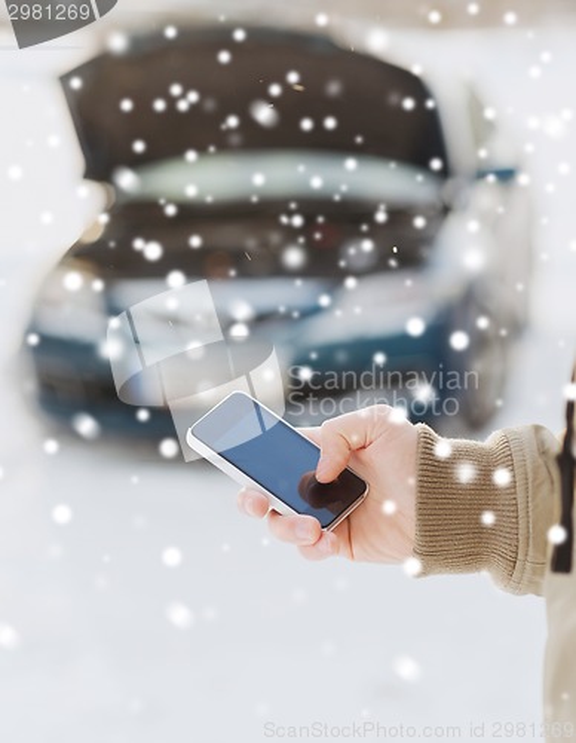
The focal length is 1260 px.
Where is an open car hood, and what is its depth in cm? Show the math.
Pixel: (245, 100)
Edge pixels: (67, 97), (435, 112)
Apparent size = sqrt((435 - 67)^2 + (112 - 97)^2) = 368 px
Physical size ≈ 141.7 cm
Distance = focal length * physical size / apparent size = 1260 * 141.7 / 368 = 485.2 cm
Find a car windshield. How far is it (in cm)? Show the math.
Pixel: (278, 177)
Edge pixels: (115, 177), (441, 180)
Apparent size = sqrt((441 - 115)^2 + (180 - 177)^2) = 326 px
Physical size ≈ 123.2 cm
Distance = focal length * physical size / apparent size = 1260 * 123.2 / 326 = 476.2 cm
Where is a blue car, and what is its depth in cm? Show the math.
Pixel: (294, 222)
Edge pixels: (85, 173), (530, 262)
Apparent size = sqrt((530 - 85)^2 + (262 - 173)^2) = 454 px
Physical size ≈ 170.3 cm
Distance = focal length * physical size / apparent size = 1260 * 170.3 / 454 = 472.6 cm
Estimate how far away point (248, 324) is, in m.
4.523
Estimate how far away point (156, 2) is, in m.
5.107
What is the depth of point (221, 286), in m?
4.571
